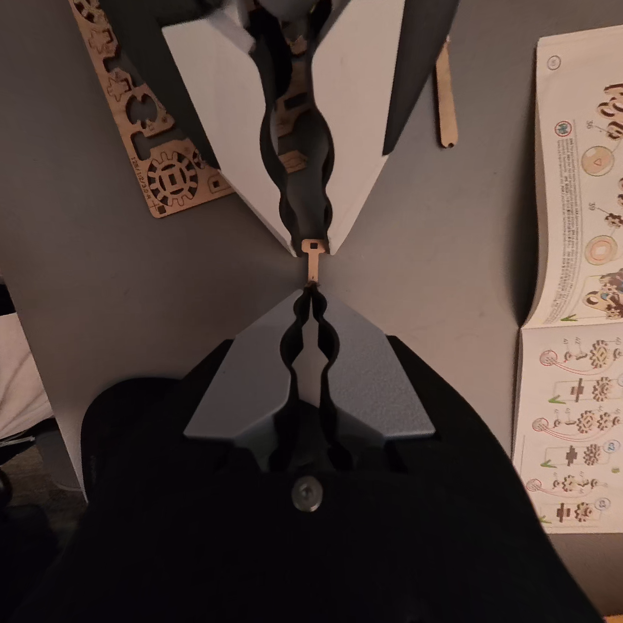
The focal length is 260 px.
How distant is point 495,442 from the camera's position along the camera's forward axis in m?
0.063

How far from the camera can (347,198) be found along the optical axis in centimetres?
11.4

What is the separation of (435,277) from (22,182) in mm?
263

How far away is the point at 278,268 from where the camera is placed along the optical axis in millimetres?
164

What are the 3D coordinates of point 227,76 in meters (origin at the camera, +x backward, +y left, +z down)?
(-0.081, 0.026, -0.073)

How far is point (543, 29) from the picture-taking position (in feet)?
0.430

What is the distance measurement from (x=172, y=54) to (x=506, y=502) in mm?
141

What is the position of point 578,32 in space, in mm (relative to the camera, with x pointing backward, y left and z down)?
(-130, -133, -139)

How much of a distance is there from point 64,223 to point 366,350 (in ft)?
0.673

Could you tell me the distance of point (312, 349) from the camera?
0.569 feet

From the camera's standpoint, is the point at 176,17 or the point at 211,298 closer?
the point at 176,17

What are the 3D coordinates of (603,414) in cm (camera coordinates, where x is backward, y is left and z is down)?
(-16.7, -18.6, 6.6)

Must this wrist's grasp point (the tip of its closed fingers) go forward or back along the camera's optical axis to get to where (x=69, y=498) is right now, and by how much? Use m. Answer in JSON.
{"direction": "forward", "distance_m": 0.933}

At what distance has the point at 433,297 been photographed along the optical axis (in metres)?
0.162

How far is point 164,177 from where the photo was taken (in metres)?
0.155

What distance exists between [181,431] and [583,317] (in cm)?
21.1

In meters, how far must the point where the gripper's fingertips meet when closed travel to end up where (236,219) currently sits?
0.062

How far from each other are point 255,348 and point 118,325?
0.466ft

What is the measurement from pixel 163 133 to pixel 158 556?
190 millimetres

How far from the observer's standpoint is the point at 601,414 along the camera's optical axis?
16.7cm

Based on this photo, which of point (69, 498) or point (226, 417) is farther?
point (69, 498)

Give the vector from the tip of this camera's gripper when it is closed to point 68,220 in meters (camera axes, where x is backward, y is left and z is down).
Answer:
(-0.013, 0.153, -0.045)

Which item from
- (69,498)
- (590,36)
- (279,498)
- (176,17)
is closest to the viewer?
(279,498)

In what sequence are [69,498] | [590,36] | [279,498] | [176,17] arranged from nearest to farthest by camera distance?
[279,498] → [176,17] → [590,36] → [69,498]

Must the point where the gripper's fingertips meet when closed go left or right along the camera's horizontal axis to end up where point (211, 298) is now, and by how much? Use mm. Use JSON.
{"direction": "left", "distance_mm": 64}

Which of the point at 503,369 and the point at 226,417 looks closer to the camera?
the point at 226,417

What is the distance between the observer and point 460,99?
140 millimetres
